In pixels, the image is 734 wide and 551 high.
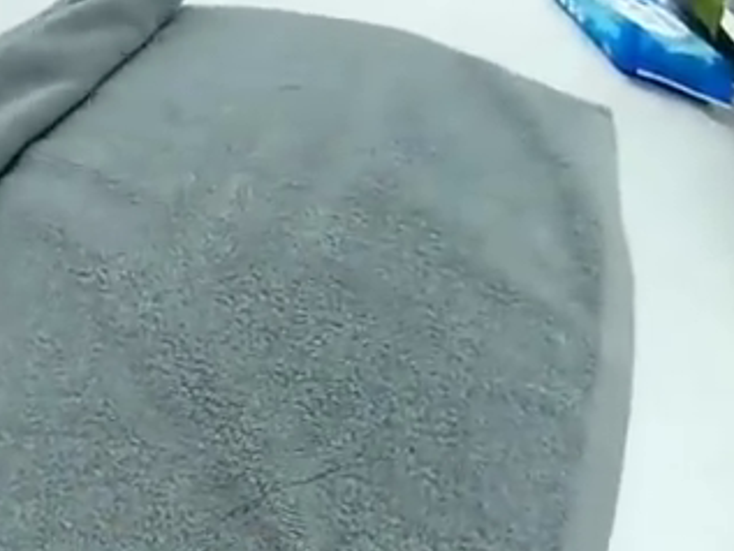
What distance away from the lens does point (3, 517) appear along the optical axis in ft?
0.32

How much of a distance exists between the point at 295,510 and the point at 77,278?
0.11 meters

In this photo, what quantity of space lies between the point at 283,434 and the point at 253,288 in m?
0.05

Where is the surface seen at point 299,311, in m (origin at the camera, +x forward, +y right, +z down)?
(0.150, -0.021, 0.011)

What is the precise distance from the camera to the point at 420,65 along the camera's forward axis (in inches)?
9.58

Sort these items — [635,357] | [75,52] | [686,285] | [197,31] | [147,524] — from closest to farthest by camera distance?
[147,524], [635,357], [686,285], [75,52], [197,31]

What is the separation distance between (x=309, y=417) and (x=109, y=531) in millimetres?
64

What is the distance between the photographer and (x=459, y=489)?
0.12m

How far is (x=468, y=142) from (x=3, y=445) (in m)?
0.21

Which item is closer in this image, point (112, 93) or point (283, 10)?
point (112, 93)

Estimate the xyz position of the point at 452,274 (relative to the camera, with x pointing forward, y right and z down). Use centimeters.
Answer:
(16.5, 2.9, -0.1)

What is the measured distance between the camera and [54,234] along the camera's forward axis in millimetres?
160

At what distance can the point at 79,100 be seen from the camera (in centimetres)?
21.5

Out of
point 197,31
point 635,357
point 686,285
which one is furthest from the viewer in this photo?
point 197,31

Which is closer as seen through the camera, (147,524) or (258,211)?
(147,524)

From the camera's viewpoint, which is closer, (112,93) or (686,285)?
(686,285)

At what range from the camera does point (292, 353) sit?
14.2 cm

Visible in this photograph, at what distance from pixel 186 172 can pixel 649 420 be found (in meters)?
0.20

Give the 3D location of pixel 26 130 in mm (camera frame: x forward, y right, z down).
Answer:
(189, -160, -79)

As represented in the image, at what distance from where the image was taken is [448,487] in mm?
123

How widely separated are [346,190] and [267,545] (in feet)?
0.41

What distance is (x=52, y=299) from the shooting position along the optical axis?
14.4 centimetres

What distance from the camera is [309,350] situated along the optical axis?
142mm
